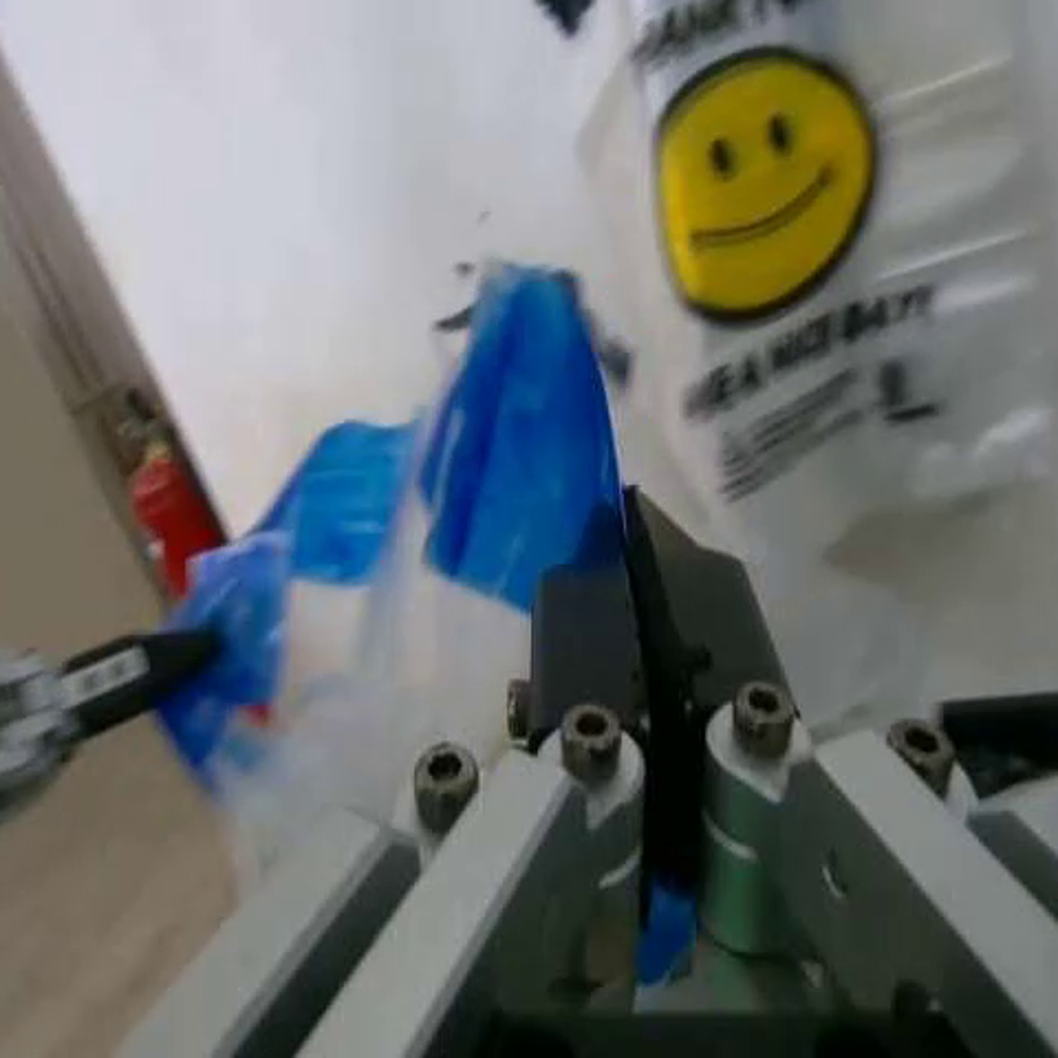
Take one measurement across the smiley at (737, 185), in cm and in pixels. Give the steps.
Actual span ≈ 13.3 cm
Opposite edges: (657, 185), (871, 185)
Span in pixels = 871 − 657 = 214 px
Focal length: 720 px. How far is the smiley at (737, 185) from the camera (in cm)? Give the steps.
Distance = focal length × actual span ÷ span in pixels = 720 × 13.3 ÷ 214 = 44.7 cm
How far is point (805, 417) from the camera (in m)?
0.463
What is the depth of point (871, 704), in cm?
55.6
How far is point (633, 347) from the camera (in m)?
0.545
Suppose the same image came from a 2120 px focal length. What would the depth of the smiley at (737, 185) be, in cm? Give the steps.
Distance = focal length × actual span ÷ span in pixels = 2120 × 13.3 ÷ 214 = 131.8 cm
